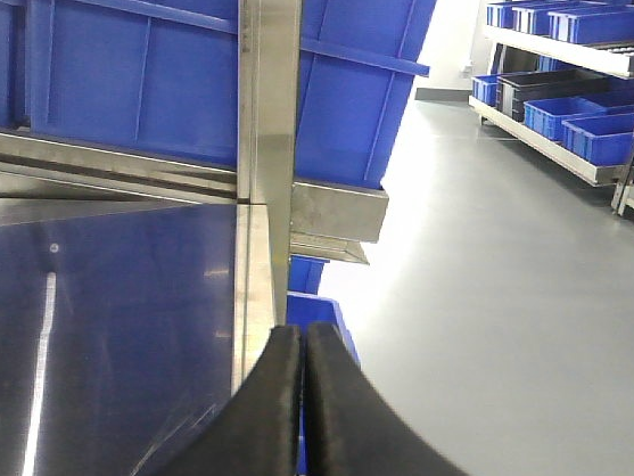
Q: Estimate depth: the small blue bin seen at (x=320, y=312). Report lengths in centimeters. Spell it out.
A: One hundred twenty-five centimetres.
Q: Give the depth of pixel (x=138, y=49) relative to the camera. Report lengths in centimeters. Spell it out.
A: Sixty-four centimetres.
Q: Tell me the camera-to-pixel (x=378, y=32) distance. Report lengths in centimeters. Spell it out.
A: Sixty-eight centimetres.
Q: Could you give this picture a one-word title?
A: Storage
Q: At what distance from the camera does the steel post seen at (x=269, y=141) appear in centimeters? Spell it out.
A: Sixty-two centimetres.
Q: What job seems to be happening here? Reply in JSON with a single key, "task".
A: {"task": "handling bins at storage shelves"}
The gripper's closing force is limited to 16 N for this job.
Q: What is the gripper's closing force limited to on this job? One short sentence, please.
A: The closing force is limited to 16 N.
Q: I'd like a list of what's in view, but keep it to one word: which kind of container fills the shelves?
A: Bins
